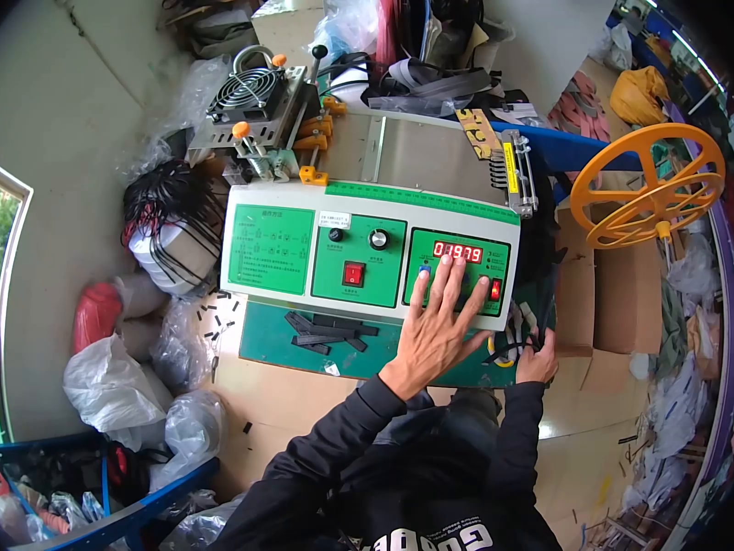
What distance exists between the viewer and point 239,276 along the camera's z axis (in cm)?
36.0

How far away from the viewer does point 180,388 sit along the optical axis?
0.999 metres

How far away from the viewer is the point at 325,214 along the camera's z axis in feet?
1.137

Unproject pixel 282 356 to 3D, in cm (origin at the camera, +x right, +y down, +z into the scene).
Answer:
(-14.6, 14.2, 46.3)

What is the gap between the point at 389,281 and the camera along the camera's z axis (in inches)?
13.74

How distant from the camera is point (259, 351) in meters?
0.466

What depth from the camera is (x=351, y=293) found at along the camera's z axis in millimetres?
355

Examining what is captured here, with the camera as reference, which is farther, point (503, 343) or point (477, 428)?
point (477, 428)

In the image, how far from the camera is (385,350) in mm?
467

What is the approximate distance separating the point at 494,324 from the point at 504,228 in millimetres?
126

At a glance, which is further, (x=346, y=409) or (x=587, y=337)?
(x=587, y=337)

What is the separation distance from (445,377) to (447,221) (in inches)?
10.91

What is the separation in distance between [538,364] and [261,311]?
0.494 meters

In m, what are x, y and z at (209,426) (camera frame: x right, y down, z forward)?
(-0.604, 0.588, 0.857)

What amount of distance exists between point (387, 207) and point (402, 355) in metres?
0.185

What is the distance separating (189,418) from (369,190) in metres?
1.049

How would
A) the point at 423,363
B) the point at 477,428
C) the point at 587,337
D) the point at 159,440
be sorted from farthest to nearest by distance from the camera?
the point at 159,440
the point at 587,337
the point at 477,428
the point at 423,363

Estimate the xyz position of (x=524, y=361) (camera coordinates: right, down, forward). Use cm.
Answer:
(27.5, 14.5, 41.8)

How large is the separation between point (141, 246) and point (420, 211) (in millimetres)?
1054

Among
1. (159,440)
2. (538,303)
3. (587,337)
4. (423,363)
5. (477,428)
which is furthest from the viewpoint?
(159,440)

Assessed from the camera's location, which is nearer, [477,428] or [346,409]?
[346,409]

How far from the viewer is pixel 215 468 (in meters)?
0.888

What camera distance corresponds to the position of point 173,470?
0.664 meters
